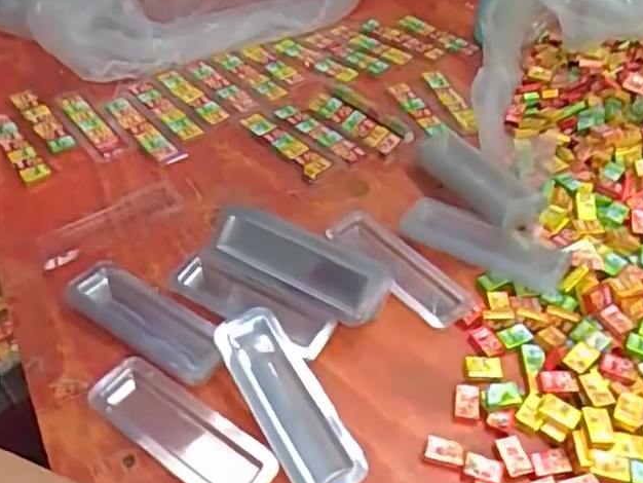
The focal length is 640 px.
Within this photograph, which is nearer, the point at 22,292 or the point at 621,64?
the point at 22,292

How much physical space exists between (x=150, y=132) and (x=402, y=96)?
0.289m

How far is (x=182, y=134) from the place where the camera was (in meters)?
0.675

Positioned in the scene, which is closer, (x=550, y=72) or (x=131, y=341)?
(x=131, y=341)

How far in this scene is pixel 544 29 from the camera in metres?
0.814

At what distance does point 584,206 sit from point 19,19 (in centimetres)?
70.5

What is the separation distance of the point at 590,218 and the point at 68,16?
1.924 feet

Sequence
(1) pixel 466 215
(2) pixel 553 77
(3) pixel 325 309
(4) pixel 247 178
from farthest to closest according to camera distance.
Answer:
(2) pixel 553 77
(4) pixel 247 178
(1) pixel 466 215
(3) pixel 325 309

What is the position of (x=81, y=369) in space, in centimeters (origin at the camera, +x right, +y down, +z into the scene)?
(-17.8, 9.5, 47.2)

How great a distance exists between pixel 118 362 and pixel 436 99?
0.467 meters

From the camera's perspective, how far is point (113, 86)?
0.714m

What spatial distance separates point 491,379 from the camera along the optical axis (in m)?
0.466

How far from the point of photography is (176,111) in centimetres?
69.6

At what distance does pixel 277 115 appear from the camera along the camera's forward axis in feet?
2.283

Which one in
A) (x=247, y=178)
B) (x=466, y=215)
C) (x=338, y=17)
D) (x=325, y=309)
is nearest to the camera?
(x=325, y=309)

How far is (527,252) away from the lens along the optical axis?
0.536 m

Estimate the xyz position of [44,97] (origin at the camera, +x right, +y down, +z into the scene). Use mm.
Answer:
(-308, -160, 700)

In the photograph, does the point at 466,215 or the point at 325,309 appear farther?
the point at 466,215

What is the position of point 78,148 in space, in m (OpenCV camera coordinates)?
(-0.247, -0.095, 0.643)

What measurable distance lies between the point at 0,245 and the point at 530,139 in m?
0.524

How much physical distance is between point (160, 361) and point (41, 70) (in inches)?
17.89

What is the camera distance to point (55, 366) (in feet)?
1.564

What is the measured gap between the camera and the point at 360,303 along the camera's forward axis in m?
0.474
